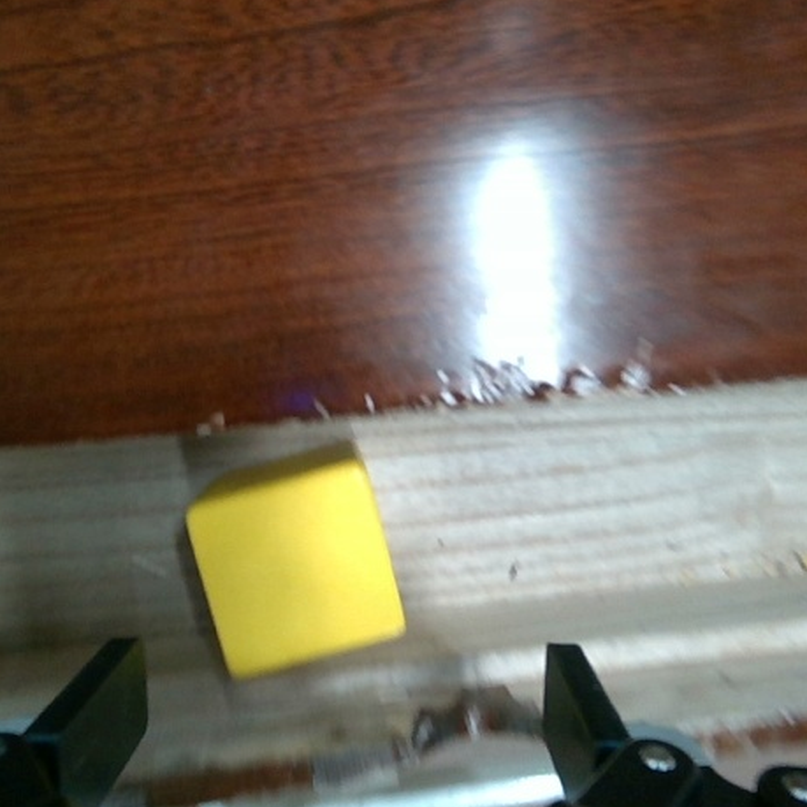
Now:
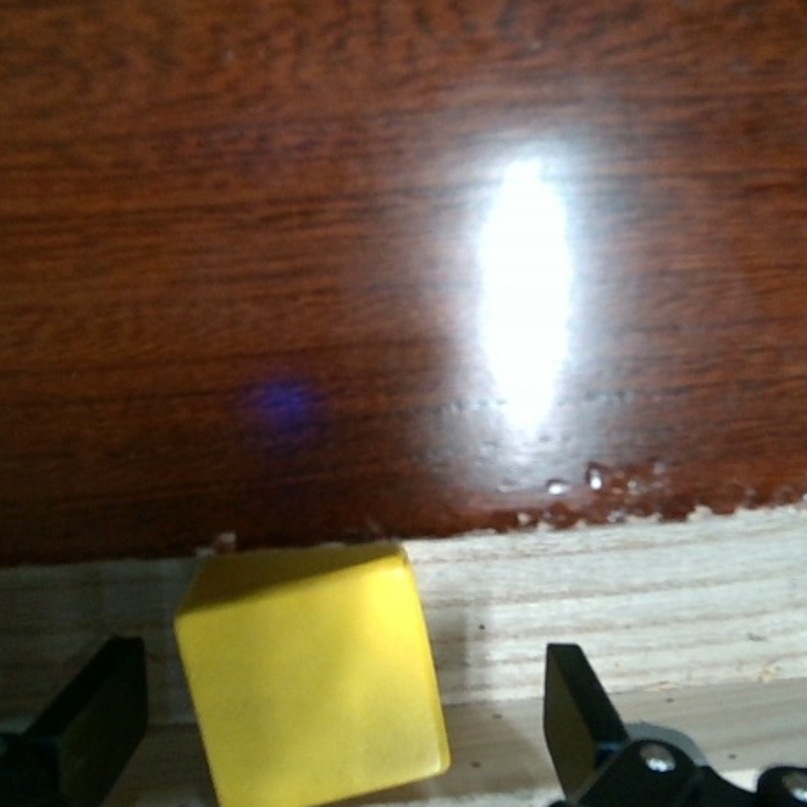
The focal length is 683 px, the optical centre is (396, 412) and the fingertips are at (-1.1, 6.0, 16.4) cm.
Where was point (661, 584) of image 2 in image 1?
[590, 503]
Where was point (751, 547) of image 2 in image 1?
[665, 470]
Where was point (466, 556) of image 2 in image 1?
[425, 481]
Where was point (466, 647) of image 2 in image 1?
[428, 560]
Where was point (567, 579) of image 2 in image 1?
[509, 500]
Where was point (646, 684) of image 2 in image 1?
[582, 589]
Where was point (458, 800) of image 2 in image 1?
[417, 666]
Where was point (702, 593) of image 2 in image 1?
[626, 510]
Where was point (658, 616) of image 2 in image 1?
[589, 530]
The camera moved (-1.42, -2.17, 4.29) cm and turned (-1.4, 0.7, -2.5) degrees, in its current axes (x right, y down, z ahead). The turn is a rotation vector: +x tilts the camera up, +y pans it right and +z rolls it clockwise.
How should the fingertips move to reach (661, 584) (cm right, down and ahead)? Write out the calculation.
Match in image 1: (590, 503)
Lens distortion: small
Corrected for the turn = (590, 503) rotated by (1.4, -0.7, 2.5) degrees = (577, 494)
Parallax in y = 494 - 584 = -90 px
Pixels from centre = 494 - 412 = 82 px
Depth = (focal length × move down - pixels from centre × move ahead) / parallax = (683 × (-2.17) - 82 × 4.29) / (-90) = (-1482.11 - 351.78) / (-90) = -1833.89 / (-90) = 20.4 cm
Right of the camera = (x - centre x) × depth / focal length = (661 - 396) × 20.4 / 683 = 7.9 cm
Down from the camera = (y - centre y) × depth / focal length = (584 - 412) × 20.4 / 683 = 5.1 cm
From the fingertips = (right, down, depth) - fingertips = (7.9, 5.1, 20.4) - (-1.1, 6.0, 16.4) = (9.0, -0.9, 4.0) cm
Between the fingers? no
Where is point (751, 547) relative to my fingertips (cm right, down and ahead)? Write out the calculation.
Match in image 1: (665, 470)
Lens distortion: small
Corrected for the turn = (665, 470) rotated by (1.4, -0.7, 2.5) degrees = (652, 464)
Parallax in x = 652 - 751 = -99 px
Pixels from centre = 652 - 396 = 256 px
Depth = (focal length × move right - pixels from centre × move ahead) / parallax = (683 × (-1.42) - 256 × 4.29) / (-99) = (-969.86 - 1098.24) / (-99) = -2068.1 / (-99) = 20.9 cm
Right of the camera ≈ 11.0 cm
Down from the camera ≈ 4.2 cm
From the fingertips = (right, down, depth) - fingertips = (11.0, 4.2, 20.9) - (-1.1, 6.0, 16.4) = (12.1, -1.8, 4.5) cm
Between the fingers? no
